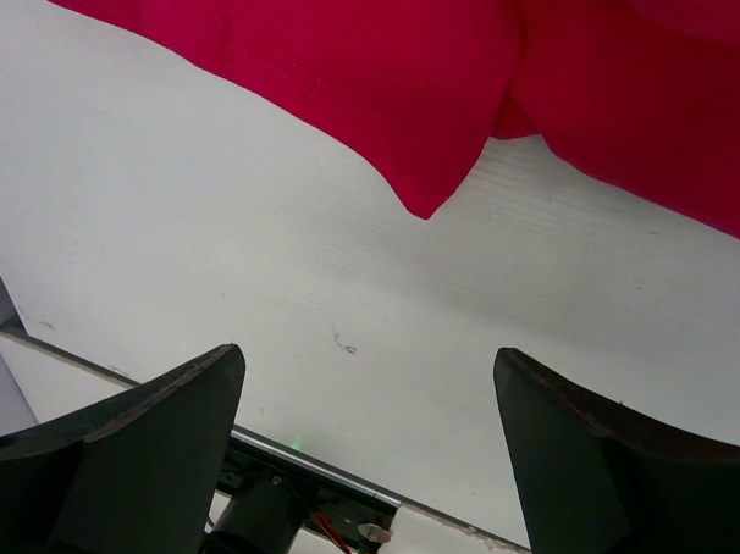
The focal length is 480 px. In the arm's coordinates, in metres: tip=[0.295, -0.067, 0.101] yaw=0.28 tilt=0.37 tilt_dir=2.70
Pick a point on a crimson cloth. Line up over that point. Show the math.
Crimson cloth: at (423, 170)
Where the gripper would land: (427, 228)
Gap right in the picture ≈ -0.002 m
Gap up in the picture ≈ 0.029 m
Picture right, in the arm's axes = (cos(yaw), sin(yaw)) = (cos(0.28), sin(0.28)) = (0.961, 0.276)
Picture up, in the arm's axes = (-sin(yaw), cos(yaw)) = (-0.276, 0.961)
Move = gap right × picture right + gap up × picture up = -0.002 × (0.961, 0.276) + 0.029 × (-0.276, 0.961) = (-0.010, 0.027) m
Goal = tip + move = (0.295, -0.067) + (-0.010, 0.027) = (0.285, -0.040) m
Length of the move = √((-0.010)² + 0.027²) = 0.029 m
Lined up already (within 0.02 m)? 0.029 ≥ 0.02, so no
